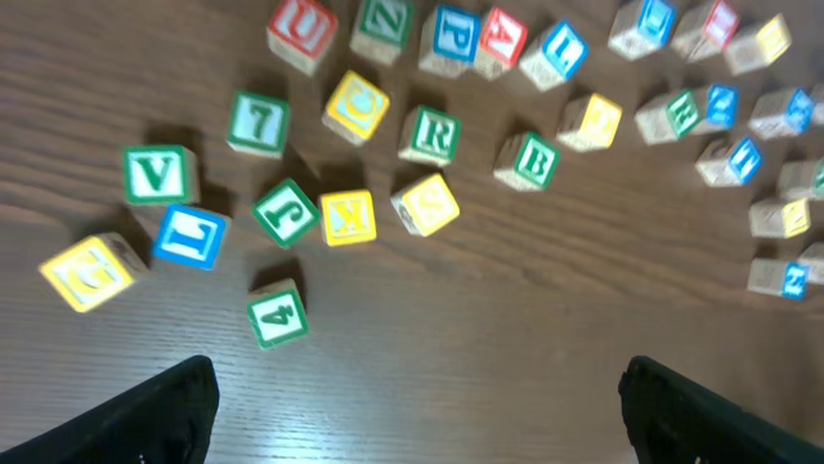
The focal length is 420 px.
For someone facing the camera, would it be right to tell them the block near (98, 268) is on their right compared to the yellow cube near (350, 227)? yes
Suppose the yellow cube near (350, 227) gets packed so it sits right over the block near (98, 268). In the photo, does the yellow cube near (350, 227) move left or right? left
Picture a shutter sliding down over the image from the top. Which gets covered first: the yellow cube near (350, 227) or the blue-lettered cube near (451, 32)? the blue-lettered cube
